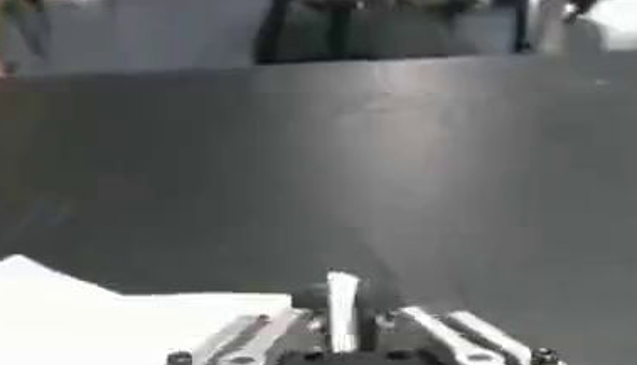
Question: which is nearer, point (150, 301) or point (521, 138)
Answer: point (150, 301)

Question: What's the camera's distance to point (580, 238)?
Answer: approx. 0.259 metres

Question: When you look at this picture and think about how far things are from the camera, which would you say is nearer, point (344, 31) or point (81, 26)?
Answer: point (344, 31)

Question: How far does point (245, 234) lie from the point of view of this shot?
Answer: approx. 0.275 metres

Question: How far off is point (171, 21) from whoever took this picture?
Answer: approx. 3.653 metres

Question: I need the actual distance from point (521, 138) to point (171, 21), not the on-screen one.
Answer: approx. 3.651 metres

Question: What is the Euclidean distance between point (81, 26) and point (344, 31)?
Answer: approx. 2.862 metres

